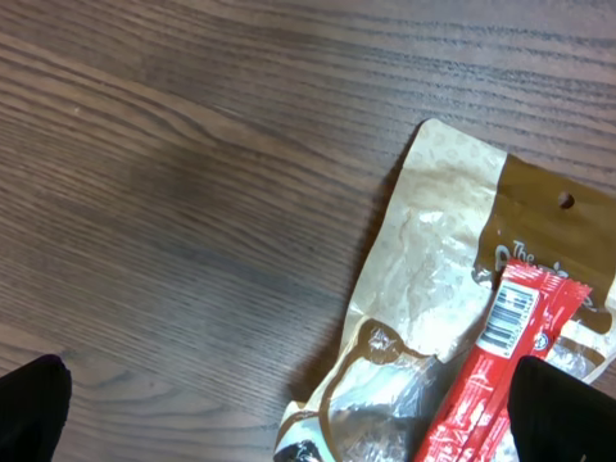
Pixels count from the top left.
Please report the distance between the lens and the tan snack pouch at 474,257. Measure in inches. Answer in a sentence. Seen from the camera, the tan snack pouch at 474,257 lies at a depth of 7.7 inches.
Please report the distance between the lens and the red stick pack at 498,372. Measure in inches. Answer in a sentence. Seen from the camera, the red stick pack at 498,372 lies at a depth of 7.5 inches.
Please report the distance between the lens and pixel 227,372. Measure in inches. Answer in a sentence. Seen from the camera, pixel 227,372 lies at a depth of 9.5 inches.
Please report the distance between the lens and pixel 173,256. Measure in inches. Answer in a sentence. Seen from the camera, pixel 173,256 lies at a depth of 8.8 inches.
